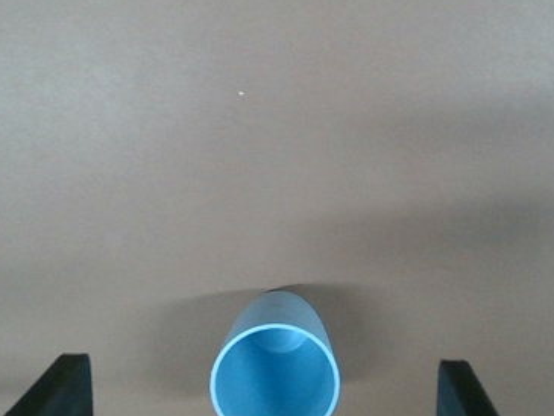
1. What distance separates pixel <357, 141> from the camera (mm)? Format: JSON
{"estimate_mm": 443}
2. Quick one: depth of pixel <404, 211> (mm)? Format: JSON
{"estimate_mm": 452}
3. Can you see the cup? Format: JSON
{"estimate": true}
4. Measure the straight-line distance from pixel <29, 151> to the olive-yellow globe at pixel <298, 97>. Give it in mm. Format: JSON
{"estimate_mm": null}
